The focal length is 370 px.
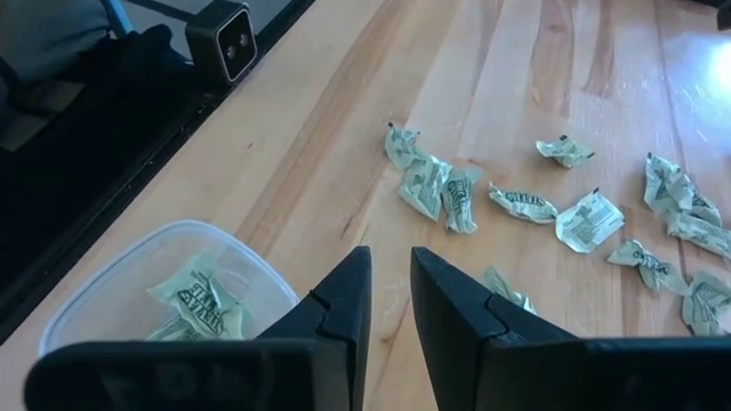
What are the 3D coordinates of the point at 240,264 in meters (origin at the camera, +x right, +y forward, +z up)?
(-0.061, 0.184, -0.030)

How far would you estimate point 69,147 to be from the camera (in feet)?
1.45

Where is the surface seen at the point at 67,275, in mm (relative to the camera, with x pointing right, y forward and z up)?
(-167, 208, -41)

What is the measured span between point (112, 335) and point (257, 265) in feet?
0.32

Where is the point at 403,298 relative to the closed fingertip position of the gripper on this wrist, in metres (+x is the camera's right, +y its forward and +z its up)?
(0.014, 0.116, -0.039)

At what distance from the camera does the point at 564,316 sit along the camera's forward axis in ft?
0.76

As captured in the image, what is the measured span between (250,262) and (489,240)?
0.525 ft

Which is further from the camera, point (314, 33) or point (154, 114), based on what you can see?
point (314, 33)

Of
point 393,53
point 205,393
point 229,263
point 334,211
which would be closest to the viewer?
point 205,393

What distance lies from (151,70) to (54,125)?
0.15m

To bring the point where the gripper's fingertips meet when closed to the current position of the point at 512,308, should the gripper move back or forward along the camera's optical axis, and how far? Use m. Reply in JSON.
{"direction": "back", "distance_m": 0.039}

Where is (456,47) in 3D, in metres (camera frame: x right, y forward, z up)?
(0.093, 0.372, 0.156)

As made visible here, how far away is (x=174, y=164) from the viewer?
0.26 meters

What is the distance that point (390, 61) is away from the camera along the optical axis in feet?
1.14

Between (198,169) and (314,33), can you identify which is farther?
(314,33)

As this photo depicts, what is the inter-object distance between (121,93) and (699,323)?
25.22 inches

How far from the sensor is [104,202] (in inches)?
9.28

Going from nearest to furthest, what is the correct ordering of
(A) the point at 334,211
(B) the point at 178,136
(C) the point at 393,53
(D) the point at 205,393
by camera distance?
1. (D) the point at 205,393
2. (A) the point at 334,211
3. (B) the point at 178,136
4. (C) the point at 393,53

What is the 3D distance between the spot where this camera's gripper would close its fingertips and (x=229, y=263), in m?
0.12

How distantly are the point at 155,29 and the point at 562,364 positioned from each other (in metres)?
0.71

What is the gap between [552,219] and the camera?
0.26m

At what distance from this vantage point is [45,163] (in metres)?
0.43

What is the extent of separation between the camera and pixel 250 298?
20.2cm

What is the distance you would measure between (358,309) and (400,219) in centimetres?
18.7

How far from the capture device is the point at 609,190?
0.958ft

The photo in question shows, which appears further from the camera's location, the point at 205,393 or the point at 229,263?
the point at 229,263

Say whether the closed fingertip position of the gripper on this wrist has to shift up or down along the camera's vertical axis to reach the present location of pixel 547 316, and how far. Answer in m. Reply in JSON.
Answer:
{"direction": "down", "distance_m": 0.052}
